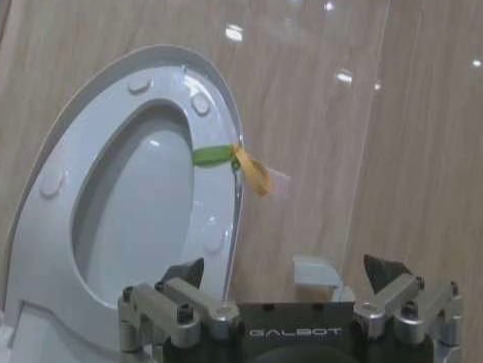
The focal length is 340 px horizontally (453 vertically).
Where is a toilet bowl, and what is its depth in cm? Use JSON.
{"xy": [117, 206], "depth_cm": 65.4}
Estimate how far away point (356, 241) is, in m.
0.892
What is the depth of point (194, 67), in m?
0.714
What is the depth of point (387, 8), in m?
1.013
